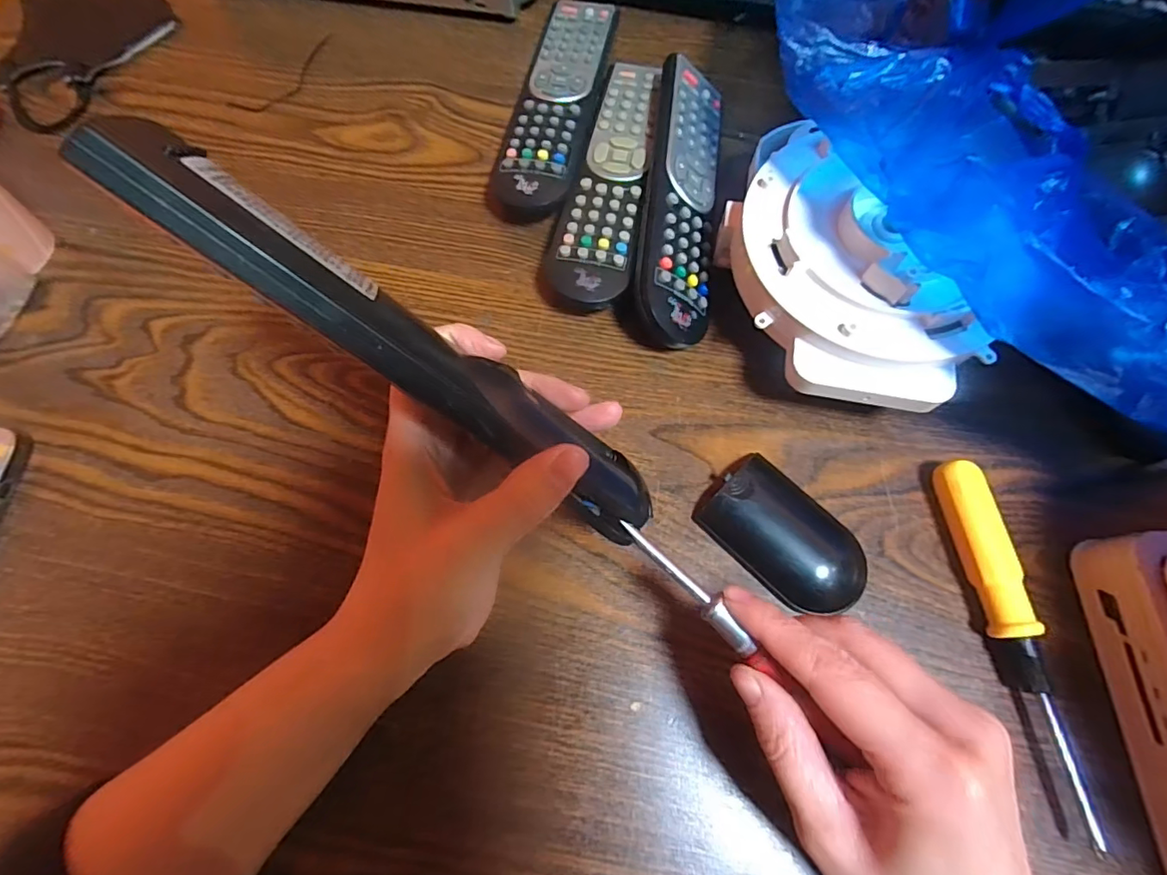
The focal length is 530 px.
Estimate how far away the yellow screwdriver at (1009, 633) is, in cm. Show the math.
Edges: (955, 458), (1092, 847)
Real size across the view: about 18.7 cm
Size in pixels = sqrt((1092 - 955)^2 + (847 - 458)^2) = 412 px
Depth = focal length * real size / size in pixels = 530 * 18.7 / 412 = 24.1 cm
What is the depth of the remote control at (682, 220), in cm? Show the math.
Edges: (686, 58), (662, 347)
Real size across the view: about 17.2 cm
Size in pixels = sqrt((686 - 662)^2 + (347 - 58)^2) = 290 px
Depth = focal length * real size / size in pixels = 530 * 17.2 / 290 = 31.4 cm
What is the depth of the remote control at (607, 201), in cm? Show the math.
Edges: (618, 61), (578, 312)
Real size across the view: about 15.8 cm
Size in pixels = sqrt((618 - 578)^2 + (312 - 61)^2) = 254 px
Depth = focal length * real size / size in pixels = 530 * 15.8 / 254 = 33.0 cm
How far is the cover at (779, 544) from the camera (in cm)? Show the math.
Edges: (718, 477), (855, 604)
Real size across the view: about 9.1 cm
Size in pixels = sqrt((855 - 718)^2 + (604 - 477)^2) = 187 px
Depth = focal length * real size / size in pixels = 530 * 9.1 / 187 = 25.8 cm
